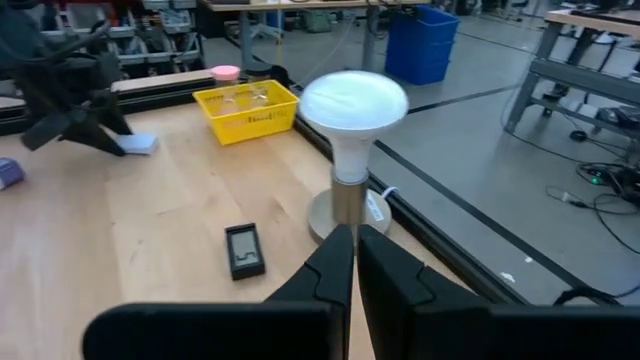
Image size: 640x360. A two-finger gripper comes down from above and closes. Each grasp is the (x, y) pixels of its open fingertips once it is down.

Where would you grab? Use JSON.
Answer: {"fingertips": [[218, 259], [270, 248]]}

